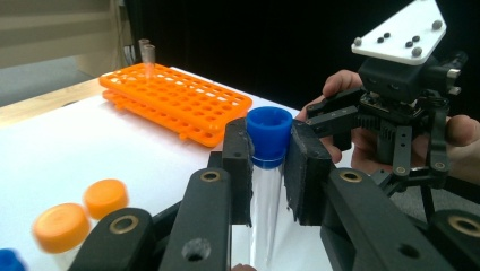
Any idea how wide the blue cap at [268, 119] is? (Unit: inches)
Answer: Around 0.6 in, I'd say.
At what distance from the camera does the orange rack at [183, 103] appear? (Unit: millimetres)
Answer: Looks like 381 mm.
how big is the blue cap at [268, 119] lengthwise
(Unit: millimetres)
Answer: close to 27 mm
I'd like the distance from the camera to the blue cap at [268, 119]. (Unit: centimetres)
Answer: Estimated at 10.9 cm.
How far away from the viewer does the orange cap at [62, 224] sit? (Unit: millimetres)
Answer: Close to 112 mm.
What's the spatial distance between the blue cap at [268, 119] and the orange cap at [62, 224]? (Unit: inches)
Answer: Looks like 4.2 in.
